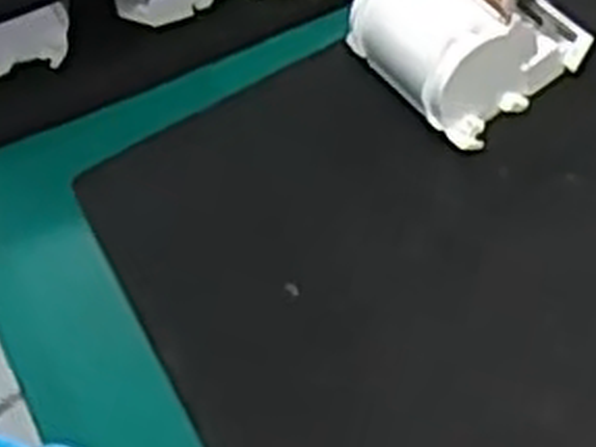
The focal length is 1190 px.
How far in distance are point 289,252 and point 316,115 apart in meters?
0.07

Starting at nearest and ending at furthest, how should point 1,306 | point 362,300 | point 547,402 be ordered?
point 547,402
point 362,300
point 1,306

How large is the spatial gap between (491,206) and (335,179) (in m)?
0.06

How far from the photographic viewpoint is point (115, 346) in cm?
44.4

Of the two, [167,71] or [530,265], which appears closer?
[530,265]

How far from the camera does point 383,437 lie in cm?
39.2

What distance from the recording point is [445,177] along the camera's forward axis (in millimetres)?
447

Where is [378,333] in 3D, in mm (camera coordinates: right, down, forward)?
(28, 39, 416)

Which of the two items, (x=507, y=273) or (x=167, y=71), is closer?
(x=507, y=273)

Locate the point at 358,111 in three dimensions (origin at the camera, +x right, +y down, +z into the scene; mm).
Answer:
(24, -45, 481)

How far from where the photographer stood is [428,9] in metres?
0.46

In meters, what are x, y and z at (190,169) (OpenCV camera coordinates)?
(-0.044, -0.022, 0.497)

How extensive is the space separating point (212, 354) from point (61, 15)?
0.19 metres

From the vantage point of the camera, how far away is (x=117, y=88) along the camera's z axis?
0.54 m

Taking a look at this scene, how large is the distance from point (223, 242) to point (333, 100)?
7.7 centimetres

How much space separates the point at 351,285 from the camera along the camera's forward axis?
43.1 centimetres

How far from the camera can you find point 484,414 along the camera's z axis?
38.6 centimetres

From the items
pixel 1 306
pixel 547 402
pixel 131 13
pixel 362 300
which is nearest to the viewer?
pixel 547 402

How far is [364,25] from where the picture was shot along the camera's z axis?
18.53 inches

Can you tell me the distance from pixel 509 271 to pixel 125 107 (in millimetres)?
203

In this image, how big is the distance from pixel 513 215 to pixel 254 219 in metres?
0.10

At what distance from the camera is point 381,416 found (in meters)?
0.40

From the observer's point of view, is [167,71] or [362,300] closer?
[362,300]
